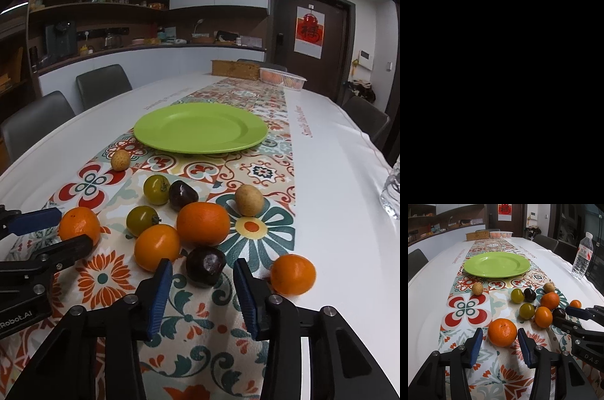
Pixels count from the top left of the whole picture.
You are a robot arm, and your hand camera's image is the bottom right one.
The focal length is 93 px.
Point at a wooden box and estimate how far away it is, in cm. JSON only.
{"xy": [477, 235], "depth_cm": 76.2}
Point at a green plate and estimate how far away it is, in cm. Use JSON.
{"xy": [496, 264], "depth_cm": 29.3}
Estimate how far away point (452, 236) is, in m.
1.30
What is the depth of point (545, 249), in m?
0.57
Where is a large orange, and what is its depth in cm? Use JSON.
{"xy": [502, 332], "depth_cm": 11.0}
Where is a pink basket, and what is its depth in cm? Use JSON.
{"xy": [501, 235], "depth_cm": 76.0}
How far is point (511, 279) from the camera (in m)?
0.24
